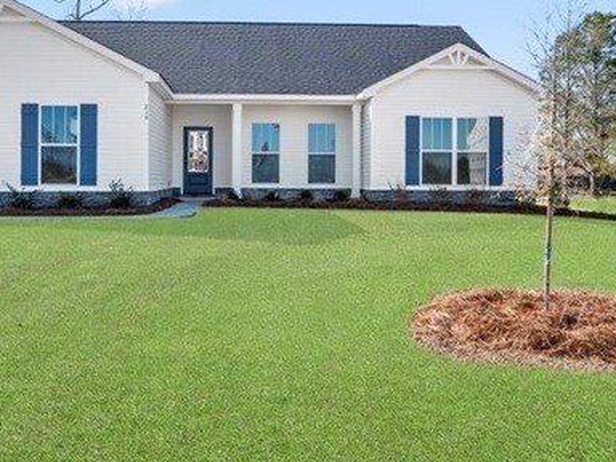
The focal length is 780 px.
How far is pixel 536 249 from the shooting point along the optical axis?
38.7ft

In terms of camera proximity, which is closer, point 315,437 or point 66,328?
point 315,437

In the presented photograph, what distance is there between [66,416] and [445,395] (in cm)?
252

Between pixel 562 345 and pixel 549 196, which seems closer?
pixel 562 345

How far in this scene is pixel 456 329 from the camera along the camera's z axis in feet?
22.5

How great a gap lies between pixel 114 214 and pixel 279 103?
6999mm

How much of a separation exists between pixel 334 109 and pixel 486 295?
51.8 feet

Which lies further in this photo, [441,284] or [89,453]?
[441,284]

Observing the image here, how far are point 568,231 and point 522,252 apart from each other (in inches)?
144

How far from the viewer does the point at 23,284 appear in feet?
28.7

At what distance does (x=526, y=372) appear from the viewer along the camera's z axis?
5.91 metres

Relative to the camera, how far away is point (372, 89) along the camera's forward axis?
70.0ft

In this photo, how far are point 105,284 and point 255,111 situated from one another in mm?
14373

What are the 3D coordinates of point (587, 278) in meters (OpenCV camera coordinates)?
(3.40, 0.55, 9.69)

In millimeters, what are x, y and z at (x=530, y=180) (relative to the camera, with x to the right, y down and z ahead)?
(2381, -561, 8439)

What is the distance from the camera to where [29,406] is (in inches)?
207

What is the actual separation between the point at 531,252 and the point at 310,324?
5.40 metres

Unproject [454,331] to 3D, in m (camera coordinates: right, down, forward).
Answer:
(1.26, 0.85, 6.83)

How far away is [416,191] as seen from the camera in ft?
70.2

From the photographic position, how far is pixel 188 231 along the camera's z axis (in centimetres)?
1355

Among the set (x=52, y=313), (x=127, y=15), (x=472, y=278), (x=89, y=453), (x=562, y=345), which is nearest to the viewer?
(x=89, y=453)

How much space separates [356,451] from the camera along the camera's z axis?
15.0 feet

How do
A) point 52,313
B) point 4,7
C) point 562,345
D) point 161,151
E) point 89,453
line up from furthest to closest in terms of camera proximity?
point 161,151
point 4,7
point 52,313
point 562,345
point 89,453
